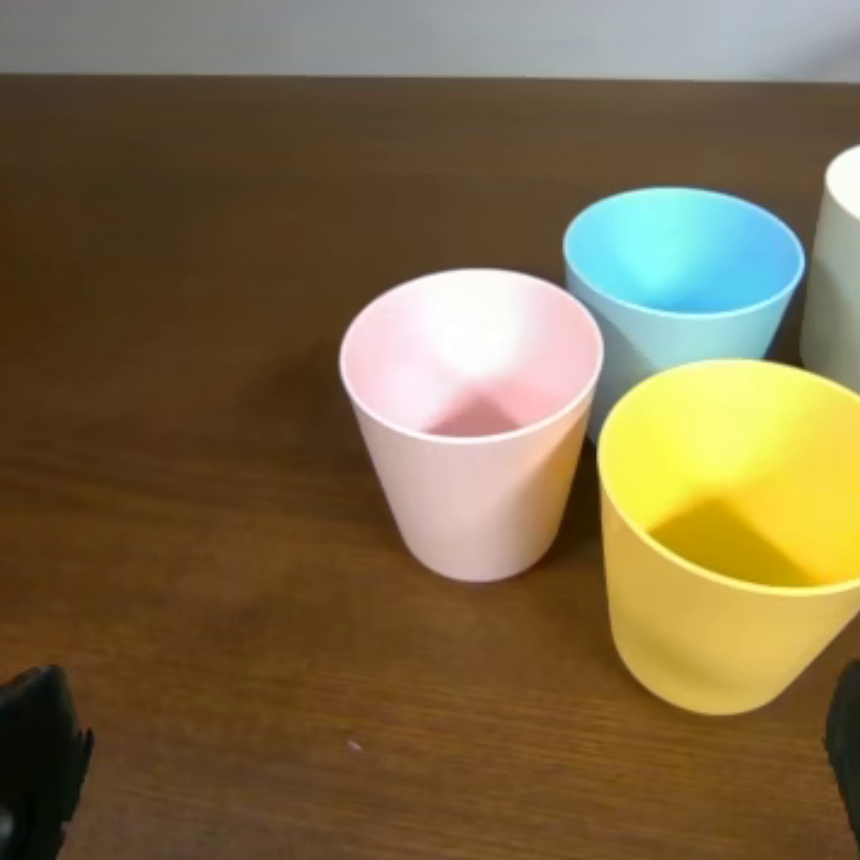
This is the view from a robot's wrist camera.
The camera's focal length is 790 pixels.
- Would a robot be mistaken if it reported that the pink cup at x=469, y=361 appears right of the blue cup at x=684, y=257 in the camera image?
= yes
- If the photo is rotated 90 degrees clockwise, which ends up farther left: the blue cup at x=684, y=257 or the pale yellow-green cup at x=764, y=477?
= the pale yellow-green cup
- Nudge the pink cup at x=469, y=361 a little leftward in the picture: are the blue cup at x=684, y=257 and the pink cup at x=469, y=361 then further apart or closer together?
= further apart
